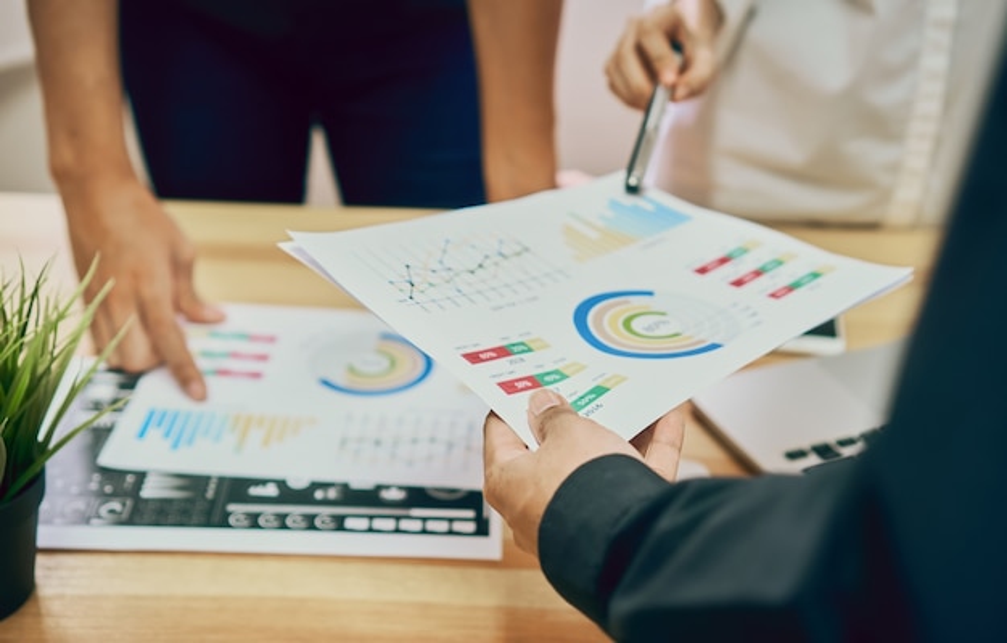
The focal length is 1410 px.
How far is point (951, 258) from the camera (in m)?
0.449
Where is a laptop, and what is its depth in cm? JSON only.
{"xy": [803, 409], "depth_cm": 86.2}
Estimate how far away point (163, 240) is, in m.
0.913
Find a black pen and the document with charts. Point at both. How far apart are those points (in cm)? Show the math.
Black pen: at (645, 139), depth ≈ 91.4 cm
Document with charts: at (591, 294), depth ≈ 76.3 cm
Difference in the image plane ≈ 11.3 cm
Depth difference = 91.4 - 76.3 = 15.1 cm
Straight-line distance = √(difference in the image plane² + depth difference²) = √(11.3² + 15.1²) = 18.9 cm
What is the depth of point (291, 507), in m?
0.761
